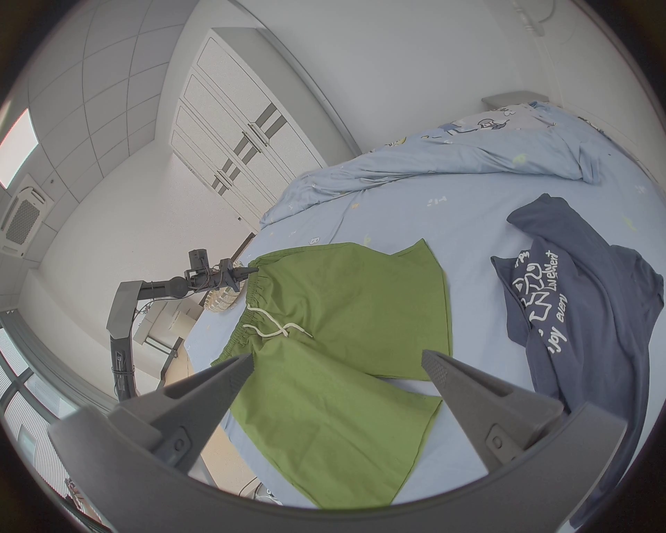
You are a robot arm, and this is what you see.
Q1. At what distance from the camera does the spot at pixel <245, 328> appear, in cm? Roughly is fine.
A1. 46

Q2. What's the z-distance of the spot at pixel <389, 140> from the camera, in cm? Roughly is fine.
A2. 134

Q3. Along the viewing direction, how far away is the spot at pixel <372, 358>, in cm? Roughly is fine.
A3. 25

Q4. What is the true 3D distance from the spot at pixel <389, 140> to the spot at pixel <372, 358>, in cm? Roughly is fine.
A4. 172

Q5. From where the camera stands, is the spot at pixel <204, 232> or the spot at pixel <254, 246> closer?
A5. spot at pixel <254, 246>

Q6. How far does the camera sit from the spot at pixel <316, 323>, in cm? Roughly is fine.
A6. 36

Q7. Is the spot at pixel <482, 178> at less than 70 cm from the camera? Answer yes or no.
A7. Yes.

